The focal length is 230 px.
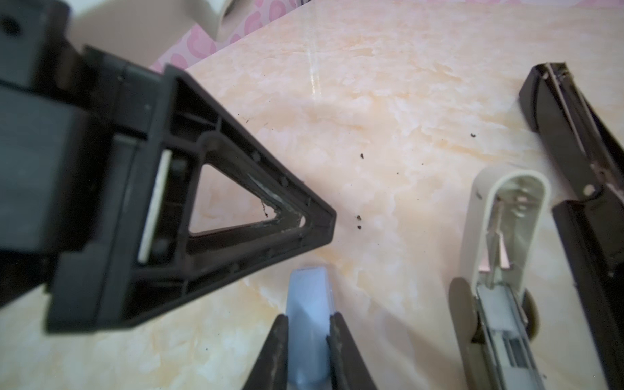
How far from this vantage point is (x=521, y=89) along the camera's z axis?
0.729 ft

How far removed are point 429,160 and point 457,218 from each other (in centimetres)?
5.6

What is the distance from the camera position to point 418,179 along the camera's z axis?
0.610 feet

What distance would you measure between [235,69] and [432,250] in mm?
376

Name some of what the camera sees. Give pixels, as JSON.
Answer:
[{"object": "blue stapler", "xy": [308, 292]}]

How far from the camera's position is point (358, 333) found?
0.126 metres

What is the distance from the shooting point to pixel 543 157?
182 millimetres

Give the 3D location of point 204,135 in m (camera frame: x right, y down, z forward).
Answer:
(-0.031, -0.016, 0.066)

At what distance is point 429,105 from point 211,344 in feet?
0.897

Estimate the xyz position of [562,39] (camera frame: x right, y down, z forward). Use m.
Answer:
(0.304, -0.178, 0.283)

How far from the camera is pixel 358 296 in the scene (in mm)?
138

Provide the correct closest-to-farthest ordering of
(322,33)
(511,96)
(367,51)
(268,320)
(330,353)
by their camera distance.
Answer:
(330,353)
(268,320)
(511,96)
(367,51)
(322,33)

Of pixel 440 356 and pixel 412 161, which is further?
pixel 412 161

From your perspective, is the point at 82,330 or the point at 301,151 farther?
the point at 301,151

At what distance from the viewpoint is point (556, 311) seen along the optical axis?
12.0cm

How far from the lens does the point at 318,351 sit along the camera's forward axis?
3.29 inches

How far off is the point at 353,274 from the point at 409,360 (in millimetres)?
49

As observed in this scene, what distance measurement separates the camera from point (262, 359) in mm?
69
